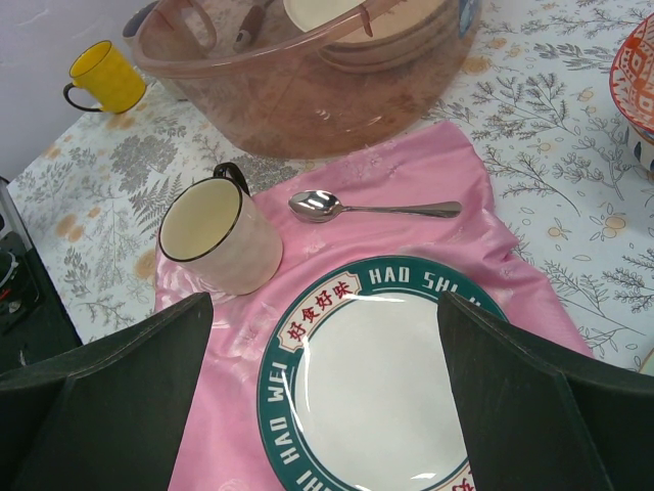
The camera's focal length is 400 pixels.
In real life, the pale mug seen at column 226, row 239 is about 11.5 cm long.
